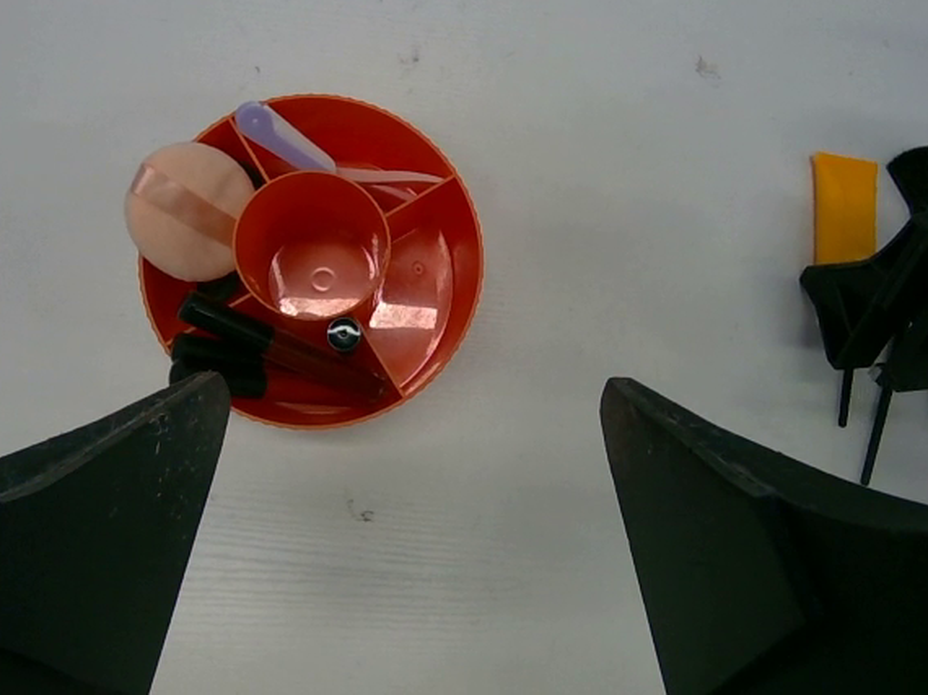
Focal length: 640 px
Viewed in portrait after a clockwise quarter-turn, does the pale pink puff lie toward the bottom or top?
top
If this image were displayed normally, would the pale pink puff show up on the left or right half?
left
